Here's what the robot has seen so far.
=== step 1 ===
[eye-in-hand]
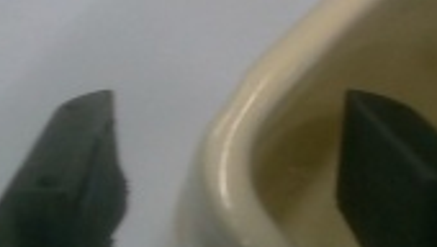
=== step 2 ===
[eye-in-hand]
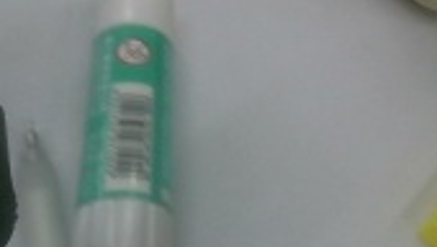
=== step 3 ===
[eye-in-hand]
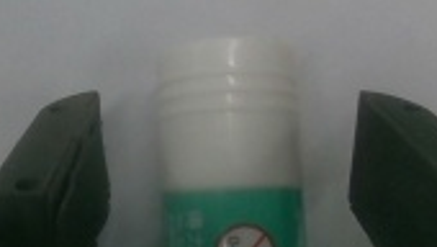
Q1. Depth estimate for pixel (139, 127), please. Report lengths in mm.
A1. ~115 mm

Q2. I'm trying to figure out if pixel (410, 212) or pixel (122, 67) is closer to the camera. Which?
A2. pixel (410, 212)

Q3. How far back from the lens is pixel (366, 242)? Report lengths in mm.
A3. ~119 mm

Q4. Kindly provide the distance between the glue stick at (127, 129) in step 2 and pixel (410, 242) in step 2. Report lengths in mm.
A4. ~93 mm

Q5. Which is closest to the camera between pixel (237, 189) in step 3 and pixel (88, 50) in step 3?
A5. pixel (237, 189) in step 3

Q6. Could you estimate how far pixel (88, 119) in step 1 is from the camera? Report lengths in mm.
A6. ~93 mm

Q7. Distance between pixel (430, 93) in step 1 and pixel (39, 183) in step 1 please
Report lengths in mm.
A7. ~104 mm

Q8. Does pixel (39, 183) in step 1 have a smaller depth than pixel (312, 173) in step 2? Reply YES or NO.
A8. YES

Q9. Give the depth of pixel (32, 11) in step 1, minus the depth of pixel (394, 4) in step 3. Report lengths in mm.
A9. 78 mm

